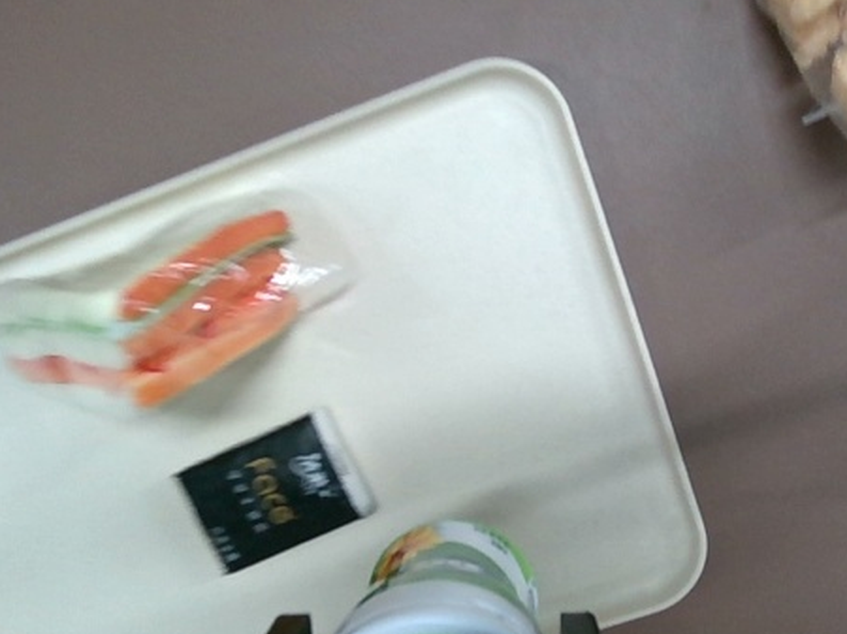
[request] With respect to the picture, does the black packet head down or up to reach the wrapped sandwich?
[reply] up
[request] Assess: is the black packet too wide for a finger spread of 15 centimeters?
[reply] no
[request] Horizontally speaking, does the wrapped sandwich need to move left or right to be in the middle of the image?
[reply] right
